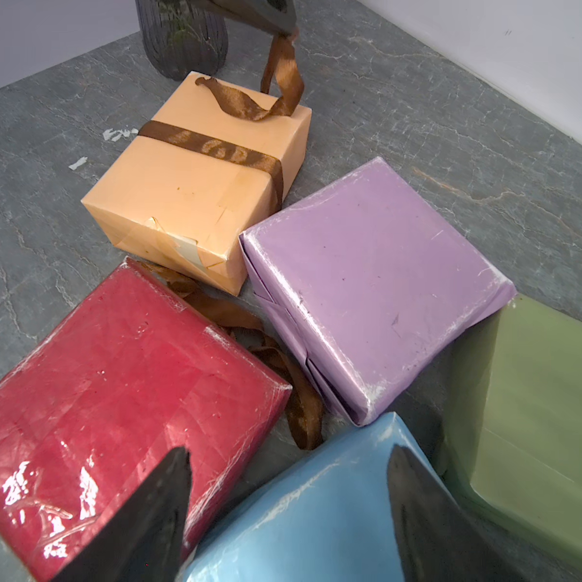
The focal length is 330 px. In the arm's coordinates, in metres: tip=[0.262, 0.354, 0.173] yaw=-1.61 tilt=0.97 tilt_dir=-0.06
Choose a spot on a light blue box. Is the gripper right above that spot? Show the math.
Light blue box: pixel (322, 518)
Going straight down, the gripper lands at: (281, 472)
Error right in the picture: about 0.020 m
Error up in the picture: about -0.018 m
Picture right, in the arm's axes = (cos(yaw), sin(yaw)) = (cos(-1.61), sin(-1.61)) = (-0.039, -0.999)
Picture up, in the arm's axes = (-sin(yaw), cos(yaw)) = (0.999, -0.039)
Move = error right * picture right + error up * picture up = 0.020 * (-0.039, -0.999) + (-0.018) * (0.999, -0.039) = (-0.019, -0.019) m
New position = tip + move = (0.262, 0.354) + (-0.019, -0.019) = (0.243, 0.335) m
Length of the move = sqrt((-0.019)^2 + (-0.019)^2) = 0.027 m
Lined up (within 0.02 m)? 0.027 >= 0.02, so no
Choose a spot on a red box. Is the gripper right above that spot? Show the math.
Red box: pixel (111, 398)
Going straight down, the gripper lands at: (281, 472)
Error right in the picture: about -0.095 m
Error up in the picture: about 0.032 m
Picture right, in the arm's axes = (cos(yaw), sin(yaw)) = (cos(-1.61), sin(-1.61)) = (-0.039, -0.999)
Picture up, in the arm's axes = (-sin(yaw), cos(yaw)) = (0.999, -0.039)
Move = error right * picture right + error up * picture up = -0.095 * (-0.039, -0.999) + 0.032 * (0.999, -0.039) = (0.036, 0.094) m
New position = tip + move = (0.262, 0.354) + (0.036, 0.094) = (0.298, 0.448) m
Length of the move = sqrt(0.036^2 + 0.094^2) = 0.101 m
Lined up (within 0.02 m)? 0.101 >= 0.02, so no
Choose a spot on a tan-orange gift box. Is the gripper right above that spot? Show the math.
Tan-orange gift box: pixel (196, 187)
Going straight down, the gripper lands at: (281, 472)
Error right in the picture: about -0.072 m
Error up in the picture: about 0.186 m
Picture right, in the arm's axes = (cos(yaw), sin(yaw)) = (cos(-1.61), sin(-1.61)) = (-0.039, -0.999)
Picture up, in the arm's axes = (-sin(yaw), cos(yaw)) = (0.999, -0.039)
Move = error right * picture right + error up * picture up = -0.072 * (-0.039, -0.999) + 0.186 * (0.999, -0.039) = (0.189, 0.065) m
New position = tip + move = (0.262, 0.354) + (0.189, 0.065) = (0.451, 0.419) m
Length of the move = sqrt(0.189^2 + 0.065^2) = 0.200 m
Lined up (within 0.02 m)? 0.200 >= 0.02, so no
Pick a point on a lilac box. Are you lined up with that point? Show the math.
Lilac box: pixel (367, 282)
Going straight down, the gripper lands at: (281, 472)
Error right in the picture: about 0.053 m
Error up in the picture: about 0.101 m
Picture right, in the arm's axes = (cos(yaw), sin(yaw)) = (cos(-1.61), sin(-1.61)) = (-0.039, -0.999)
Picture up, in the arm's axes = (-sin(yaw), cos(yaw)) = (0.999, -0.039)
Move = error right * picture right + error up * picture up = 0.053 * (-0.039, -0.999) + 0.101 * (0.999, -0.039) = (0.099, -0.057) m
New position = tip + move = (0.262, 0.354) + (0.099, -0.057) = (0.361, 0.297) m
Length of the move = sqrt(0.099^2 + (-0.057)^2) = 0.114 m
Lined up (within 0.02 m)? 0.114 >= 0.02, so no
